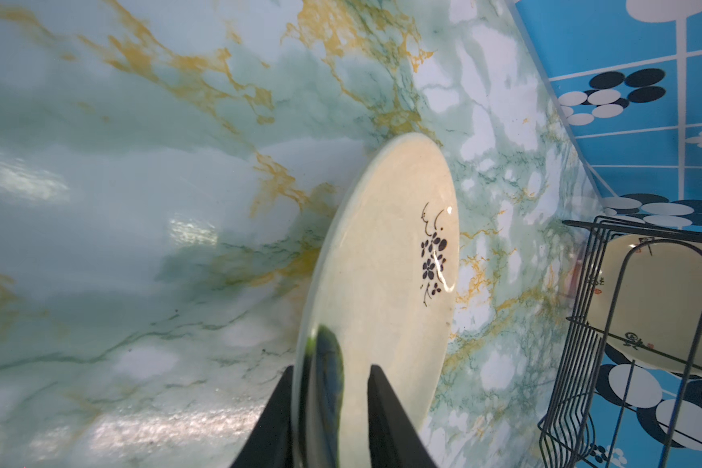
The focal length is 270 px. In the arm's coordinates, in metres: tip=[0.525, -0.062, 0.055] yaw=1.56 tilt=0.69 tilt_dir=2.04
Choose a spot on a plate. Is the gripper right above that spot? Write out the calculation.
Plate: pixel (381, 297)
Going straight down, the gripper lands at: (283, 335)
Gap right in the image ~ 0.049 m
Gap up in the image ~ 0.010 m
Image right, in the arm's axes = (cos(yaw), sin(yaw)) = (cos(1.56), sin(1.56)) = (0.011, 1.000)
Image up, in the arm's axes = (-sin(yaw), cos(yaw)) = (-1.000, 0.011)
Move = gap right * image right + gap up * image up = 0.049 * (0.011, 1.000) + 0.010 * (-1.000, 0.011) = (-0.009, 0.049) m
Target = tip + move = (0.525, -0.062) + (-0.009, 0.049) = (0.516, -0.013) m
Length of the move = sqrt((-0.009)**2 + 0.049**2) = 0.050 m
Lined up (within 0.02 m)? 0.050 >= 0.02, so no
